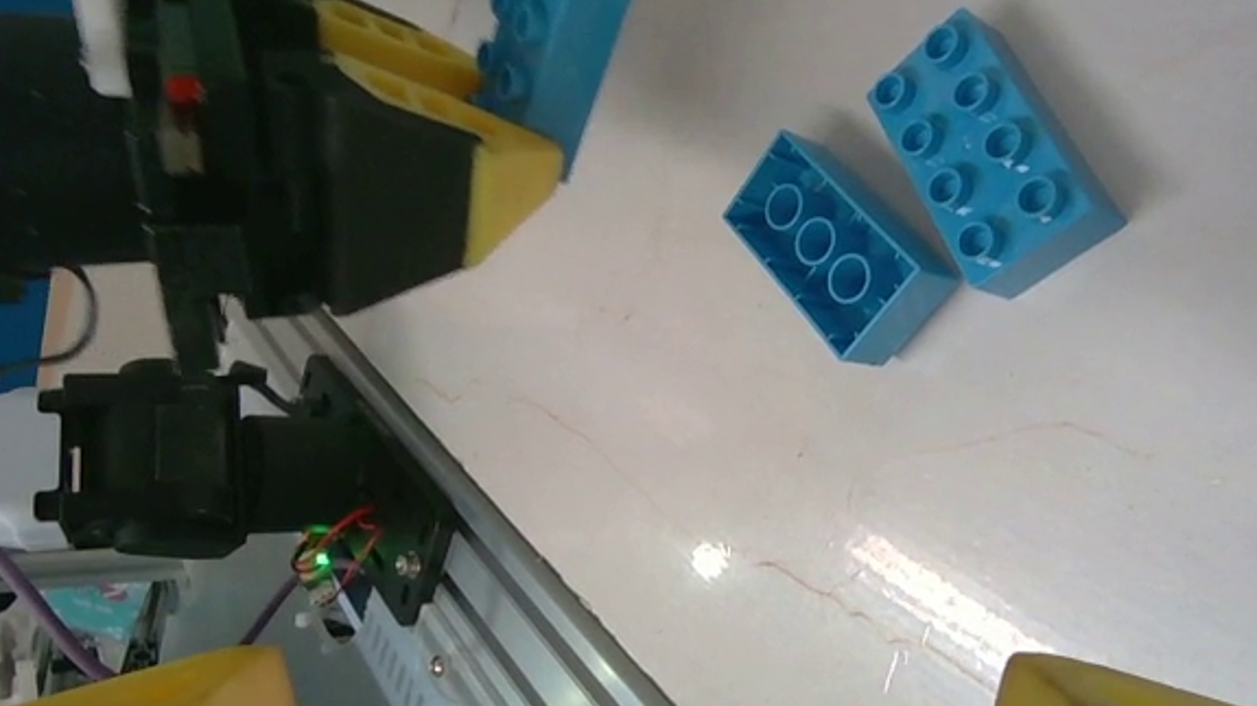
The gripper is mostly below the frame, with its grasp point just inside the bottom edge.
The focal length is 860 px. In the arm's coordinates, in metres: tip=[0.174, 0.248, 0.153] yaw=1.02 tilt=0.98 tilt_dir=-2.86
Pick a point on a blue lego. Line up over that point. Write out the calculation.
Blue lego: at (1017, 204)
Where the gripper would land: (1126, 592)
Error right in the picture ≈ -0.009 m
Error up in the picture ≈ 0.085 m
Picture right, in the arm's axes = (cos(yaw), sin(yaw)) = (cos(1.02), sin(1.02)) = (0.523, 0.852)
Picture up, in the arm's axes = (-sin(yaw), cos(yaw)) = (-0.852, 0.523)
Move = error right × picture right + error up × picture up = -0.009 × (0.523, 0.852) + 0.085 × (-0.852, 0.523) = (-0.077, 0.037) m
New position = tip + move = (0.174, 0.248) + (-0.077, 0.037) = (0.097, 0.285) m
Distance to move = √((-0.077)² + 0.037²) = 0.085 m
Lined up already (within 0.02 m)? 0.085 ≥ 0.02, so no
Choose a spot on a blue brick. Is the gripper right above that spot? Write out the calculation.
Blue brick: at (560, 3)
Where the gripper would land: (1126, 592)
Error right in the picture ≈ -0.088 m
Error up in the picture ≈ 0.141 m
Picture right, in the arm's axes = (cos(yaw), sin(yaw)) = (cos(1.02), sin(1.02)) = (0.523, 0.852)
Picture up, in the arm's axes = (-sin(yaw), cos(yaw)) = (-0.852, 0.523)
Move = error right × picture right + error up × picture up = -0.088 × (0.523, 0.852) + 0.141 × (-0.852, 0.523) = (-0.166, -0.001) m
New position = tip + move = (0.174, 0.248) + (-0.166, -0.001) = (0.008, 0.247) m
Distance to move = √((-0.166)² + (-0.001)²) = 0.166 m
Lined up (within 0.02 m)? 0.166 ≥ 0.02, so no
